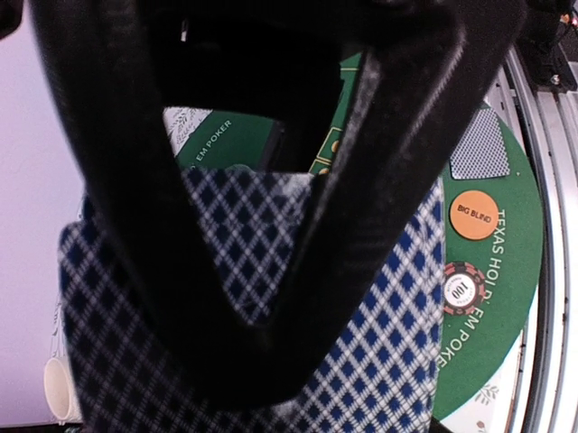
The depth of the spot at 51,251 is 47.3 centimeters.
Checking the spot at 265,127 against the spot at 448,213, the farther from the camera turns out to be the spot at 265,127.
The real-world distance between the spot at 448,213 and the spot at 533,67 is approximately 23.1 centimeters.
